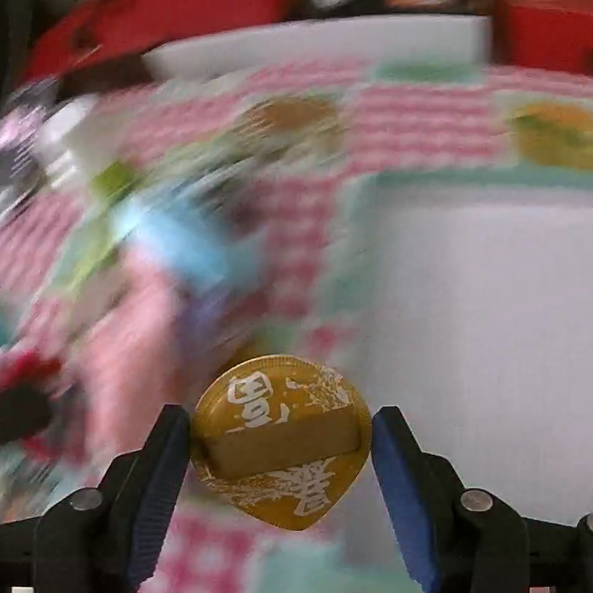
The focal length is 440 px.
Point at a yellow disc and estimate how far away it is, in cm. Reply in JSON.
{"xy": [282, 433], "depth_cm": 10.8}
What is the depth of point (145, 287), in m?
0.26
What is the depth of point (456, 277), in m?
0.26
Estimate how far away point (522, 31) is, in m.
0.38
